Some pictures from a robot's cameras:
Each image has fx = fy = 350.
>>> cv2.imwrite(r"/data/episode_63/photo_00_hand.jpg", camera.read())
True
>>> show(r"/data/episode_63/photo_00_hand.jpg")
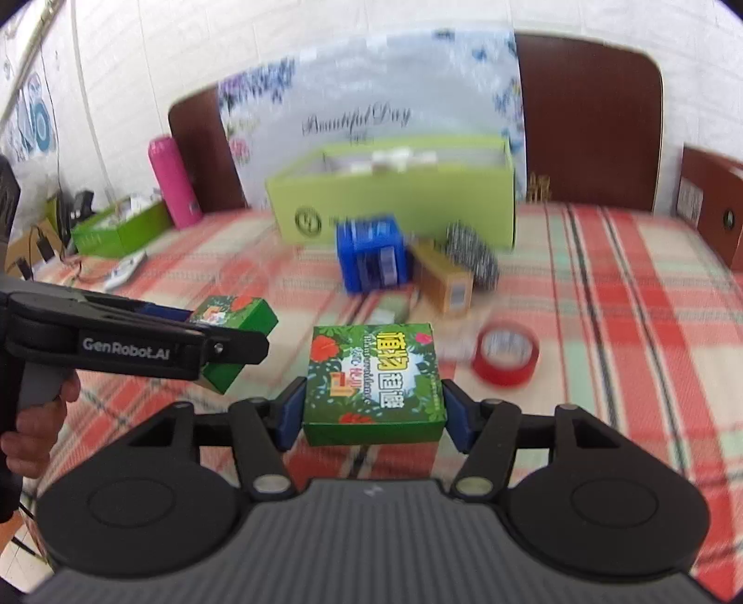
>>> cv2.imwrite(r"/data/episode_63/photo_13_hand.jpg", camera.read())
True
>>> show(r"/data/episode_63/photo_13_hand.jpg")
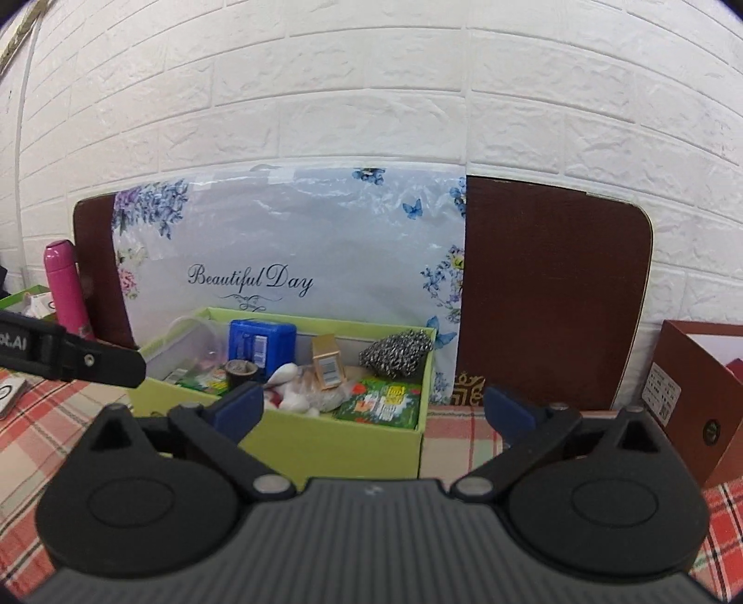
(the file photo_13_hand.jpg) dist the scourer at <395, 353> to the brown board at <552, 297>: 6.7 inches
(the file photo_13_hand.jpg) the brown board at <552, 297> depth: 12.6 inches
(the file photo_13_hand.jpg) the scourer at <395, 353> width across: 1.6 inches
